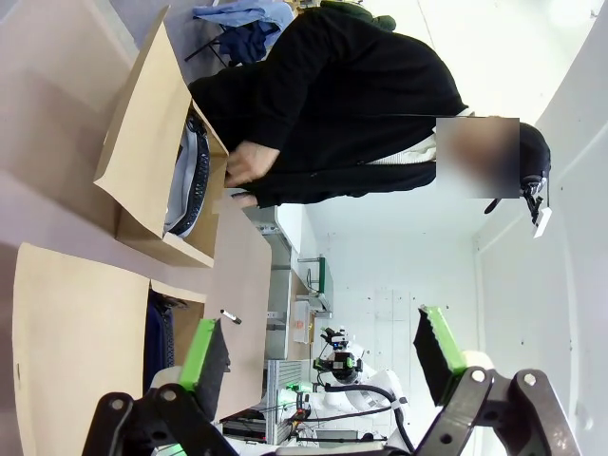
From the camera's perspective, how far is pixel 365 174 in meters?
0.83

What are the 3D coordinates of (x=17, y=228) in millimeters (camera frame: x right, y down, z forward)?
(-311, -5, 282)

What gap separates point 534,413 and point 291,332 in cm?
218.9

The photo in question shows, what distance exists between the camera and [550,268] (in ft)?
6.93

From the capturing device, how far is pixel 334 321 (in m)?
3.74

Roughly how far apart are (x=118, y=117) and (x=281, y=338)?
6.409 feet

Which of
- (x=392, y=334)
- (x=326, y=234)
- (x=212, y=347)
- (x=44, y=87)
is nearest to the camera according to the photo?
(x=212, y=347)

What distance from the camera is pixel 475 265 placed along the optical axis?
3.60 metres

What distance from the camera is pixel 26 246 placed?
23.3cm

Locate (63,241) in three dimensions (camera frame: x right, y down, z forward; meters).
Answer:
(-0.298, 0.011, 0.355)

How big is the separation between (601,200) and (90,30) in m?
2.43

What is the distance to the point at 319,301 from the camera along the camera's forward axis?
2.55m

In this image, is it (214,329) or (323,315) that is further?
(323,315)

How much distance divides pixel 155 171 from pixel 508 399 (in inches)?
17.22

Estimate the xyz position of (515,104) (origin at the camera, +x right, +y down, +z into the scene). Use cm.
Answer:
(176.7, -107.0, 236.2)

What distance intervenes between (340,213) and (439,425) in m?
3.79

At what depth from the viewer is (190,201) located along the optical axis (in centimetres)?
54.6

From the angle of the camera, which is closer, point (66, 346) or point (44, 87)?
point (66, 346)

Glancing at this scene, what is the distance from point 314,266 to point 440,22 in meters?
2.07

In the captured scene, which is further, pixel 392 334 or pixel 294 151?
pixel 392 334

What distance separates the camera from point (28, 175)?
0.973 feet

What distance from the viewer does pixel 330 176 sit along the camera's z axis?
2.729ft

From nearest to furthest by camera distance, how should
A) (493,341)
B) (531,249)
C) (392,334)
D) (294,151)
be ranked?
(294,151) < (531,249) < (493,341) < (392,334)
